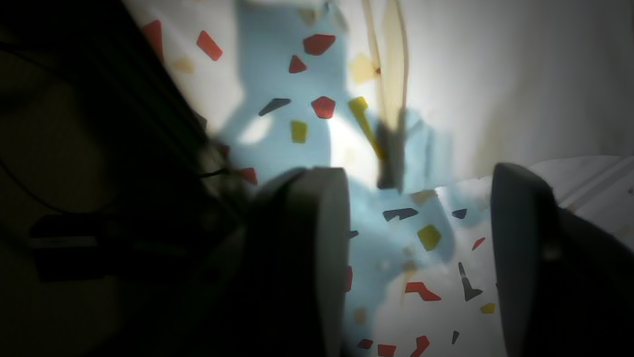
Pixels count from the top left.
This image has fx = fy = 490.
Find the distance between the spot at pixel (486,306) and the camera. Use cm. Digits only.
23.5
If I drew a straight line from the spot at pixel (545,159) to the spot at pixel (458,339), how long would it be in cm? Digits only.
10.0
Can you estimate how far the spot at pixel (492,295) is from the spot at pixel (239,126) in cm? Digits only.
14.4
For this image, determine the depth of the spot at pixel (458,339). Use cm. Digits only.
23.7
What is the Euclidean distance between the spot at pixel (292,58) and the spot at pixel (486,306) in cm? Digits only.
14.9
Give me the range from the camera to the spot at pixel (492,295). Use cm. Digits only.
23.3
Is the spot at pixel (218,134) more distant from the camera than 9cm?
Yes
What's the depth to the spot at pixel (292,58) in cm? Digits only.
19.7
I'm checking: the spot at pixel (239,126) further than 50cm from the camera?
No
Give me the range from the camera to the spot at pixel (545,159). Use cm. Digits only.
22.0
